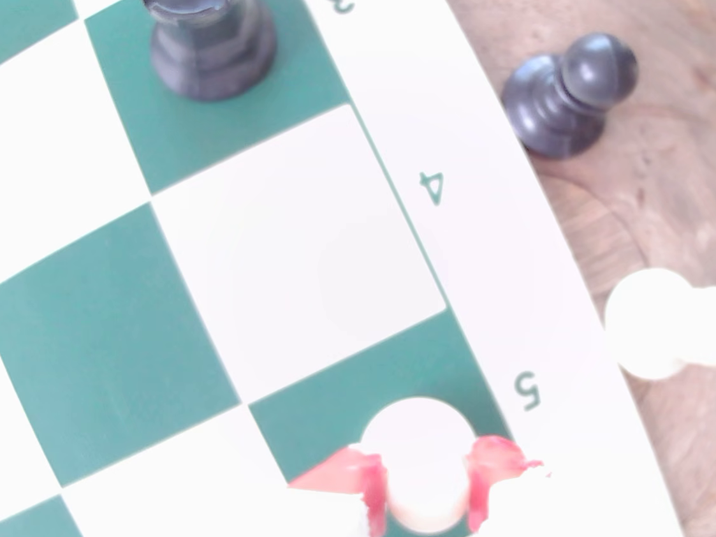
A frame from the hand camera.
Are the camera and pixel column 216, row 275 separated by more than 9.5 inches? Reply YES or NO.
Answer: NO.
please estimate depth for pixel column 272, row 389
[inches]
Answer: About 5.0 inches.
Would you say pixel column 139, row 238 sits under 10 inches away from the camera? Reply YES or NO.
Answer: YES.
